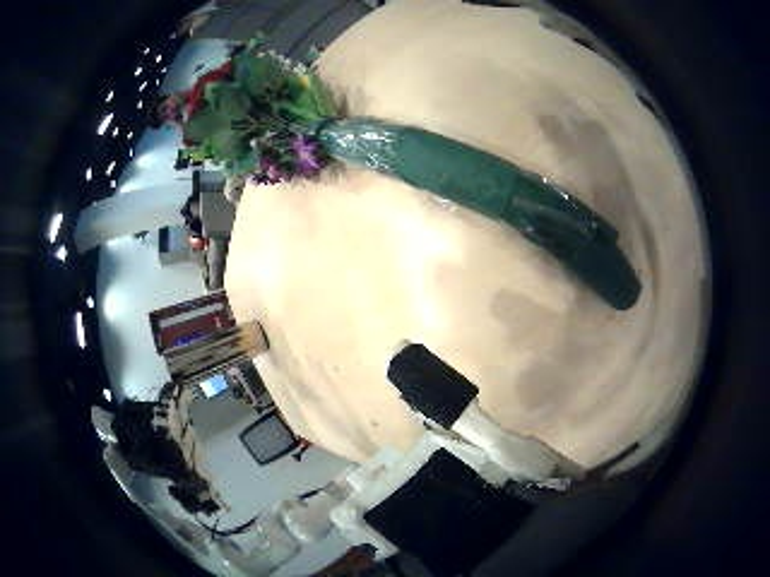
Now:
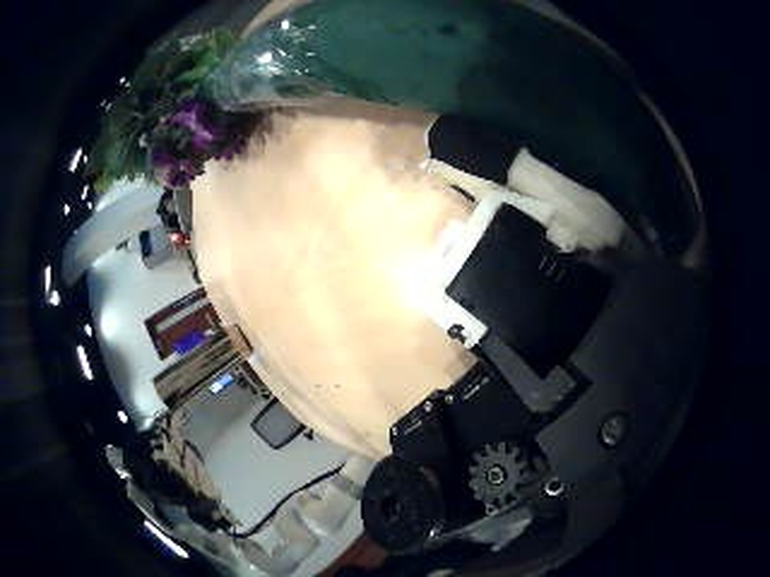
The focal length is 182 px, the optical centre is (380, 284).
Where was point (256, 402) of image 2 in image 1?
[247, 416]
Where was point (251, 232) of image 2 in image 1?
[309, 236]
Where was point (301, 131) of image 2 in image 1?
[367, 177]
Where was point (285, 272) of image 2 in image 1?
[333, 265]
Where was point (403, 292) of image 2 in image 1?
[417, 272]
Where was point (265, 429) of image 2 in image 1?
[254, 442]
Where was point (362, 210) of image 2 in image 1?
[398, 226]
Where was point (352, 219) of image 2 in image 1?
[391, 231]
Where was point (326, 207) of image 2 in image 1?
[376, 223]
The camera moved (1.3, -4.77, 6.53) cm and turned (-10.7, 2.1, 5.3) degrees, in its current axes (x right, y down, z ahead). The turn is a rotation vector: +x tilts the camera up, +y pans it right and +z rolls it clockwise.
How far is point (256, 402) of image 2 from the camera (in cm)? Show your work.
In image 1: (247, 416)
Lens distortion: too large to triangulate
Depth ~ 174.1 cm
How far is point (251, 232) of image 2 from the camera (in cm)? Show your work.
In image 1: (309, 236)
Lens distortion: too large to triangulate
Depth ~ 15.3 cm
